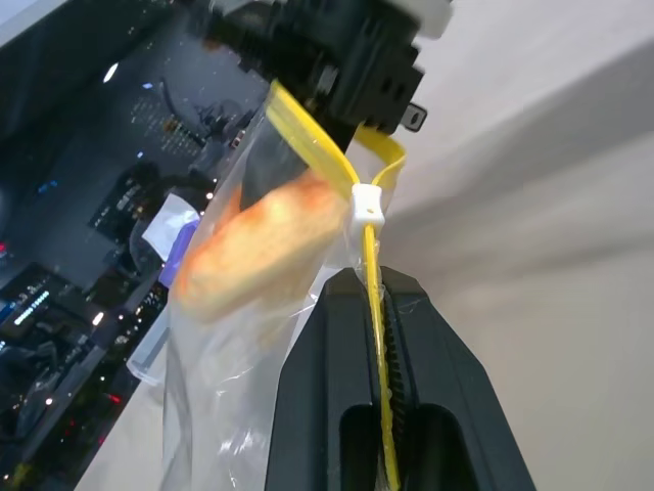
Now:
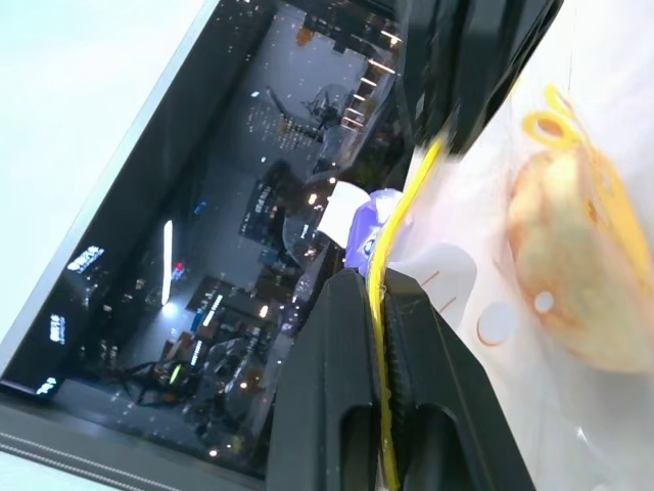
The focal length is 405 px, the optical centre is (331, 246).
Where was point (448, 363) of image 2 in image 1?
on the gripper
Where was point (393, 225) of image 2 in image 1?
moved
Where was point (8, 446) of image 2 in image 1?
out of view
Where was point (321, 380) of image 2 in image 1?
on the gripper
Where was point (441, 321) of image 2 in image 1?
on the gripper
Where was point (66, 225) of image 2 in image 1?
out of view
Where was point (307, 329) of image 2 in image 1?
on the gripper
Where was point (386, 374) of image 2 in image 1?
on the gripper
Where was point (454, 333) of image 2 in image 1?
on the gripper
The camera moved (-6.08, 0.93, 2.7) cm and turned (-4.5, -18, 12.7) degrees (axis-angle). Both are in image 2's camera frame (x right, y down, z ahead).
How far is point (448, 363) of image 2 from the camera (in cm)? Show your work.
In image 1: it moves with the camera, so can't triangulate
Depth ~ 6.5 cm
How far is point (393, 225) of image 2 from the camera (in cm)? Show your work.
In image 1: it moved, so can't triangulate
Depth ~ 8.5 cm
